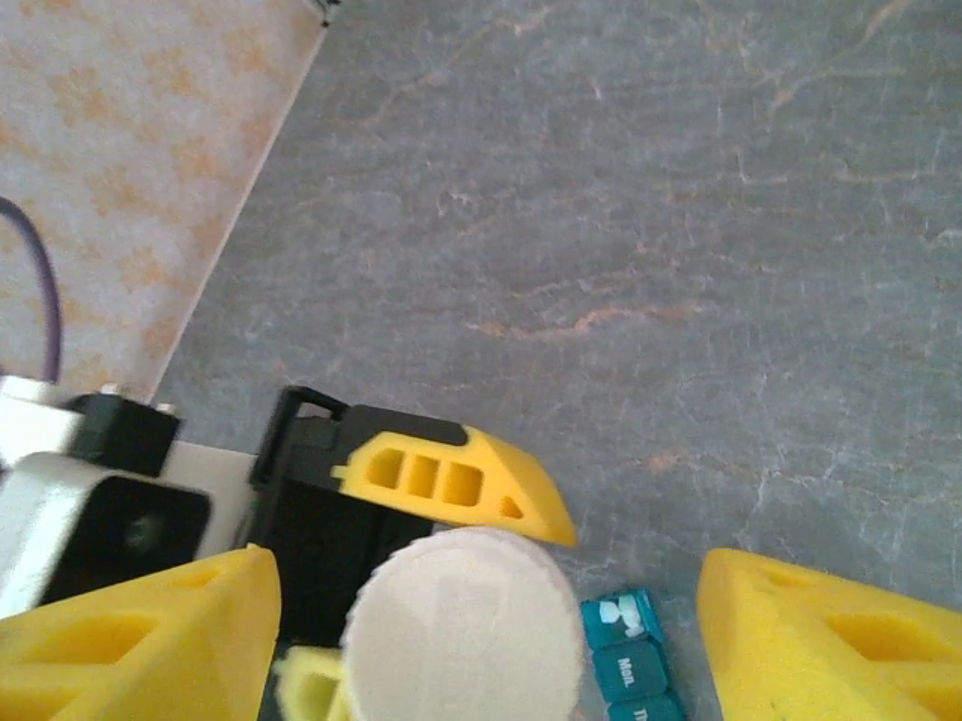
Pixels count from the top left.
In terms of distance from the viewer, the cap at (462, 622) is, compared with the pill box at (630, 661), closer.
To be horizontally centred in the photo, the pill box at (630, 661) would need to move left.
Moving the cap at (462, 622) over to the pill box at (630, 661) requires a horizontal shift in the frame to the right.
